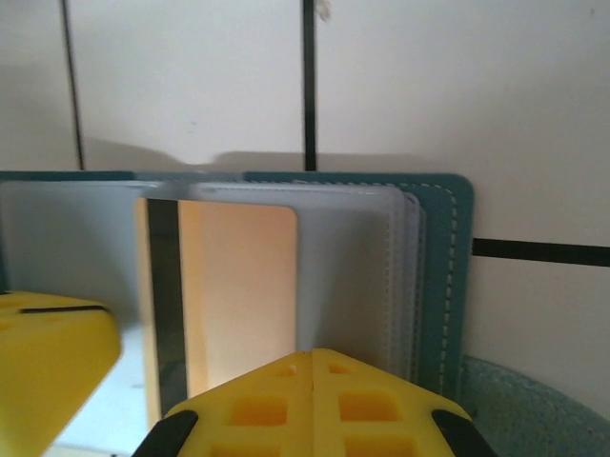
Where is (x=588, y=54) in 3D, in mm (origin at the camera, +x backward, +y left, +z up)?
(-69, -52, 33)

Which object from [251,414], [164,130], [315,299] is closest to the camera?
[251,414]

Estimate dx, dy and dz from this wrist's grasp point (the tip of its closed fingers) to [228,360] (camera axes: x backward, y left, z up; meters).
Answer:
(-0.011, 0.023, -0.001)

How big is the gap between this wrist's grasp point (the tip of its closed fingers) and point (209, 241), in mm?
43

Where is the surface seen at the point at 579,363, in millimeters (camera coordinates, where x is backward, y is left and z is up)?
(-77, -57, -27)

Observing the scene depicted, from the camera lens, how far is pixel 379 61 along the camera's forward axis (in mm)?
86

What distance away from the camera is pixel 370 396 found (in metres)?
0.070

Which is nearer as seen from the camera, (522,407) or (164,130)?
(522,407)

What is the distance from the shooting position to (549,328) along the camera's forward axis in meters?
0.078

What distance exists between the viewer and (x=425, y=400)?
6.6 centimetres

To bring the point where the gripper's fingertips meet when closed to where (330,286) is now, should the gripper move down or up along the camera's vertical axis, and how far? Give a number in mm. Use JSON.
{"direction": "up", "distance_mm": 22}

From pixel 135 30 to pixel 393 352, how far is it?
124mm

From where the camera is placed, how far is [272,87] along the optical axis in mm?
101

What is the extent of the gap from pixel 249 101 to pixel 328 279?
54 millimetres

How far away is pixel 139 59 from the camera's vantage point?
0.122 m

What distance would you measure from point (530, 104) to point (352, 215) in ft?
0.137

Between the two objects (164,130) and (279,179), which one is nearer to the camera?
(279,179)

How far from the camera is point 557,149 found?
0.073 m

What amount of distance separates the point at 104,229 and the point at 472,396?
0.112 meters

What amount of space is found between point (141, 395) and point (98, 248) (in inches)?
1.89

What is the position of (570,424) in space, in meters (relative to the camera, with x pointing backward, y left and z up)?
(-0.078, -0.056, -0.040)

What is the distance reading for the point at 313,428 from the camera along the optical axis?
58mm

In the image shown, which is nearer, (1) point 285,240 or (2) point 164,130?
(1) point 285,240

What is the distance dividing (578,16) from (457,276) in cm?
5.3

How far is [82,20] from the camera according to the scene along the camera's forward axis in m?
0.132

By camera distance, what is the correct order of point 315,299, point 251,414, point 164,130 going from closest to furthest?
1. point 251,414
2. point 315,299
3. point 164,130

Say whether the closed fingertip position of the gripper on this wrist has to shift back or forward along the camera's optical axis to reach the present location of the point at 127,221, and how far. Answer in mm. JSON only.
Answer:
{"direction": "forward", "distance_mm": 19}
